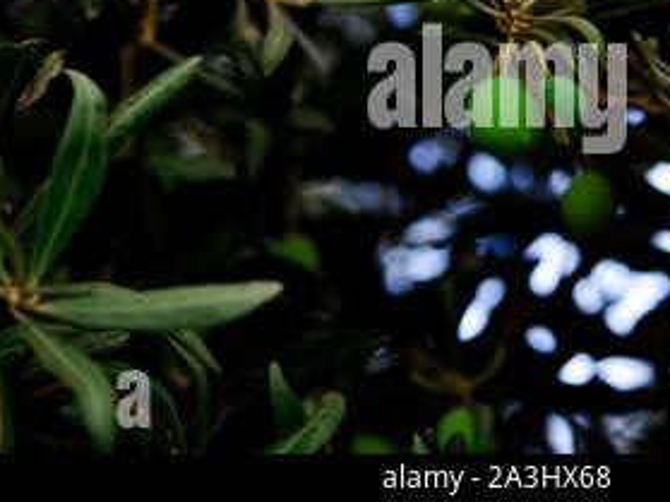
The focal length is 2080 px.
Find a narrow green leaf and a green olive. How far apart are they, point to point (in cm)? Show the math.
Narrow green leaf: at (162, 306), depth ≈ 43.0 cm
Green olive: at (505, 116), depth ≈ 50.5 cm
Difference across the image ≈ 8.1 cm
Depth difference = 50.5 − 43.0 = 7.5 cm
Straight-line distance = √(difference across the image² + depth difference²) = √(8.1² + 7.5²) = 11.0 cm
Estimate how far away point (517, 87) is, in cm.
50.4
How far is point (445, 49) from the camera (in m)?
0.557
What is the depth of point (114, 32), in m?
0.610
